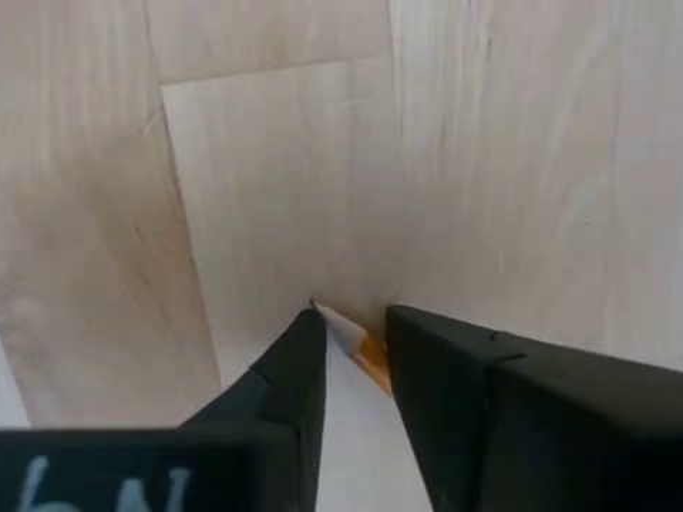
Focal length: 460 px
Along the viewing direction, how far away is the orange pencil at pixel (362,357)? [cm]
about 10.0 centimetres
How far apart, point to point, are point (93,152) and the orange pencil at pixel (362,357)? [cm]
about 6.7 centimetres
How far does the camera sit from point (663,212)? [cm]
about 9.9 centimetres
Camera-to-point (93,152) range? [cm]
about 8.0 centimetres
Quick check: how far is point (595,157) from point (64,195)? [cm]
about 10.1 centimetres
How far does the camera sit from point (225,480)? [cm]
about 3.4 centimetres
